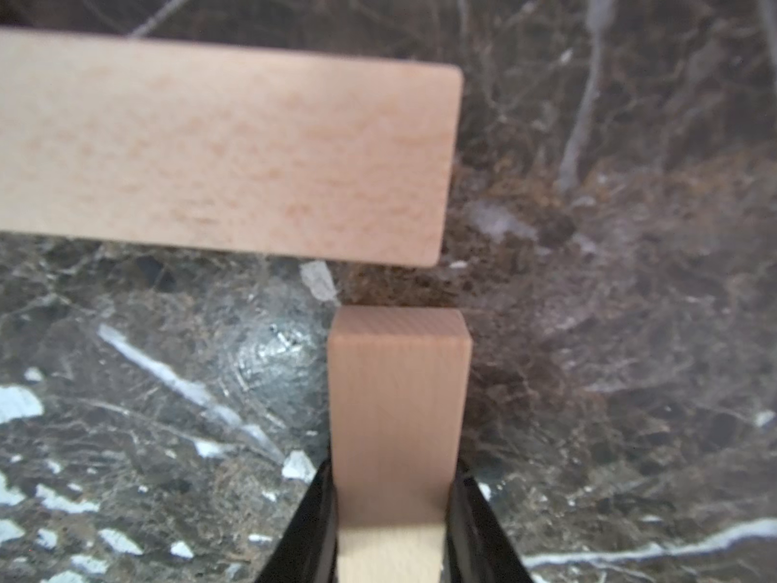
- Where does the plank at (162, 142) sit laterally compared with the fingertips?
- 1.5 in to the left, more or less.
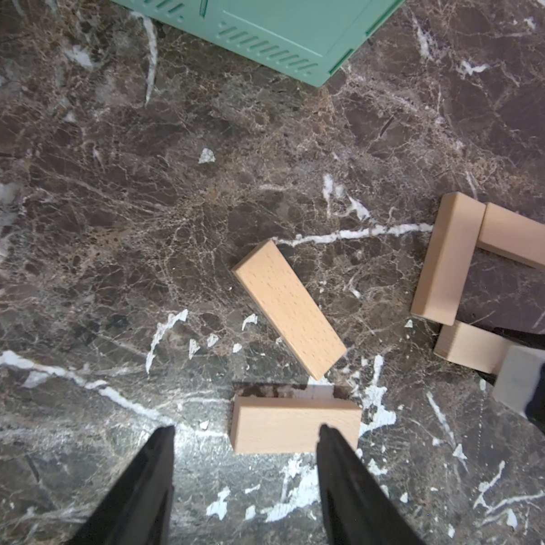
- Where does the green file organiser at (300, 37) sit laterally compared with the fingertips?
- 1.1 in to the right, more or less.
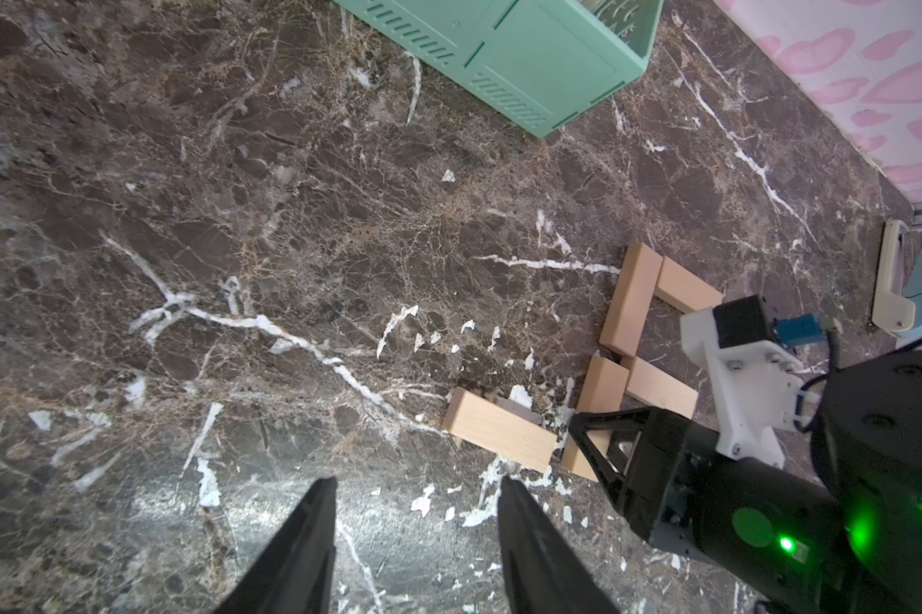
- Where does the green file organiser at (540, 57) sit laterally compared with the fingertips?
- 2.9 in to the right, more or less.
